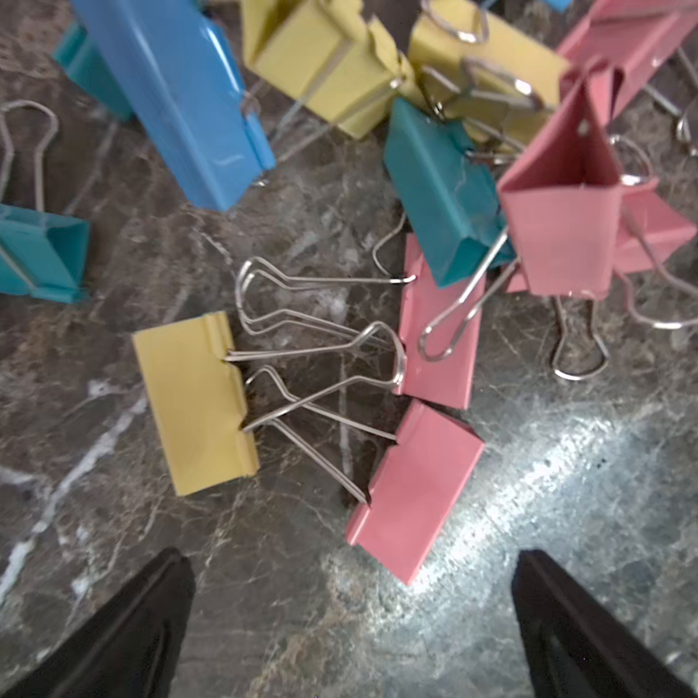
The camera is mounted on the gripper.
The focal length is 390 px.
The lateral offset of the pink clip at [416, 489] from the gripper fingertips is 2.1 cm right.
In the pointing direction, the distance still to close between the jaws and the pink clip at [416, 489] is 3.3 cm.
